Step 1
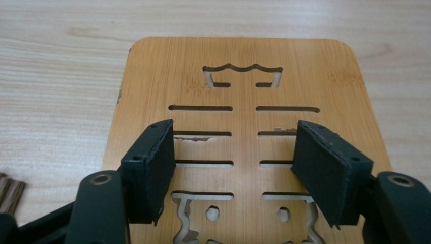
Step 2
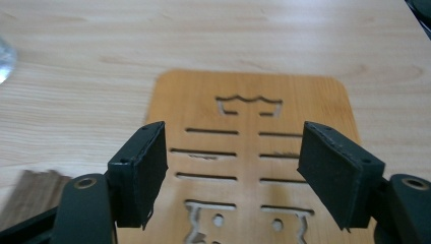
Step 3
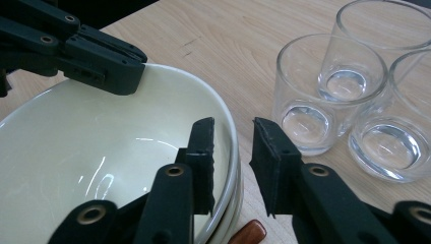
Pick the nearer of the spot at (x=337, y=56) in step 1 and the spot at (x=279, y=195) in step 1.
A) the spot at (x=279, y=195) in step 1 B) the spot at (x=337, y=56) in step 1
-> A
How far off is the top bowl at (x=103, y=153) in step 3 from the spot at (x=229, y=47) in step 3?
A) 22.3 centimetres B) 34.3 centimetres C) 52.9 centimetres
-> A
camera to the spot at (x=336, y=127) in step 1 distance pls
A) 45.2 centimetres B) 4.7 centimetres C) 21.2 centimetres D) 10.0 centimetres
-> D
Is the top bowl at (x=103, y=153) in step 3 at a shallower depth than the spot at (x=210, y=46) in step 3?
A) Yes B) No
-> A
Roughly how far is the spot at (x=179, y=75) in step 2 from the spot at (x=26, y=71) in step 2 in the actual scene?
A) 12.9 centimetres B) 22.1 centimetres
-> A
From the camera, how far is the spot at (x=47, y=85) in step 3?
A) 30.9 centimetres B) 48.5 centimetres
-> A
